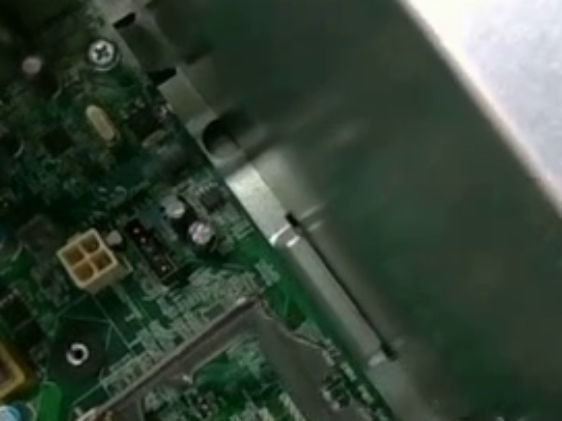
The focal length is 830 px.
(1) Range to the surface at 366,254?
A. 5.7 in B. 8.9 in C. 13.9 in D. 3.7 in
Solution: A. 5.7 in
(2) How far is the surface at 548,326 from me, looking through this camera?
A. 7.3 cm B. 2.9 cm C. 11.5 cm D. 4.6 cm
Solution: A. 7.3 cm
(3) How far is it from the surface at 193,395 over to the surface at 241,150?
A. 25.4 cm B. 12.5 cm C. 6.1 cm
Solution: C. 6.1 cm
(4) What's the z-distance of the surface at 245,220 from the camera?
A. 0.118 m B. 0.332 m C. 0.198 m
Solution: C. 0.198 m
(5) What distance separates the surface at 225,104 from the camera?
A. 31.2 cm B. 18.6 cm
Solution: B. 18.6 cm
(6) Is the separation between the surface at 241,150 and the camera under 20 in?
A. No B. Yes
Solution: B. Yes
